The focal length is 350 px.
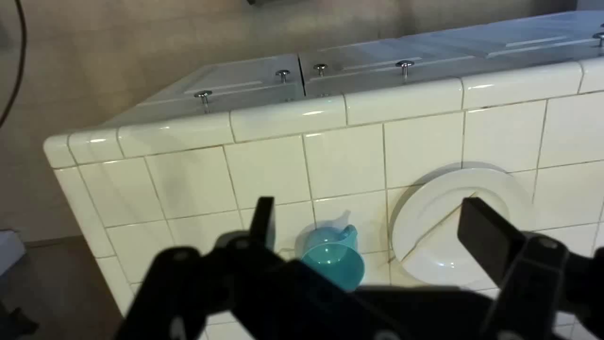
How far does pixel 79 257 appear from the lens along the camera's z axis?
1639 millimetres

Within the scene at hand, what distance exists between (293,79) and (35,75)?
1.256 meters

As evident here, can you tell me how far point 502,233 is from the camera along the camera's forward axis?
0.126 metres

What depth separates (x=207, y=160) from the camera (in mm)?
490

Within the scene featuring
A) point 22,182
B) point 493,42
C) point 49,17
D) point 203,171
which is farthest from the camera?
point 22,182

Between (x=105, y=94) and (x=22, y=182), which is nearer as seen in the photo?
(x=105, y=94)

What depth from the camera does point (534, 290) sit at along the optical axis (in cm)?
8.7

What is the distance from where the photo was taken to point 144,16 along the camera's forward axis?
1293mm

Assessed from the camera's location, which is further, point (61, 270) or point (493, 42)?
point (61, 270)

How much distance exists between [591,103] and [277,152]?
16.91 inches

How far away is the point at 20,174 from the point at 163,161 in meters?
1.477

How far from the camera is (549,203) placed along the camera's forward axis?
1.756 ft

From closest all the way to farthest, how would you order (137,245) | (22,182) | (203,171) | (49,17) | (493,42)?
(203,171) < (137,245) < (493,42) < (49,17) < (22,182)

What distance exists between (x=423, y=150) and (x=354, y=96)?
5.08 inches

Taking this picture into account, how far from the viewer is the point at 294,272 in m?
0.094

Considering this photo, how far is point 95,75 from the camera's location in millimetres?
1369

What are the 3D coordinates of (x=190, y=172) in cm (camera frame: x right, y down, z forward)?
(-16.1, 0.2, 49.6)

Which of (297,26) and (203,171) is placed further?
(297,26)

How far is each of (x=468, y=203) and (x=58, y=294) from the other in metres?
1.809

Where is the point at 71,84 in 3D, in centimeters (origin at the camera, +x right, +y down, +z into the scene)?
(-92.3, -34.6, 137.9)

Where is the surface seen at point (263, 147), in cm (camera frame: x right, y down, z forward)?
(-5.5, -3.3, 48.5)

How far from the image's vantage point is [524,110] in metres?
0.470

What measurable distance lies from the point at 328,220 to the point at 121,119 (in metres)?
0.361
